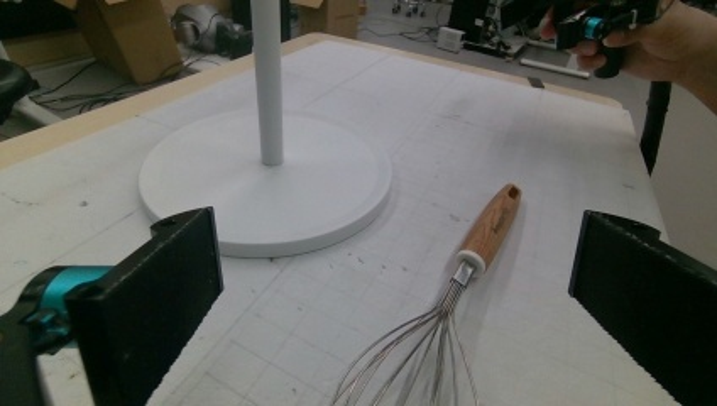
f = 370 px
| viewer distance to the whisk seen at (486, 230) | 25.1 centimetres |
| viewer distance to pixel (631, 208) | 32.7 centimetres |
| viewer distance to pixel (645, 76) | 38.0 centimetres |
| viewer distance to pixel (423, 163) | 35.9 centimetres |
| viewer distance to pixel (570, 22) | 29.5 centimetres |
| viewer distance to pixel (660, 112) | 41.4 centimetres |
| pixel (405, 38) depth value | 308.3 centimetres |
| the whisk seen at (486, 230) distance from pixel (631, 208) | 17.6 centimetres |
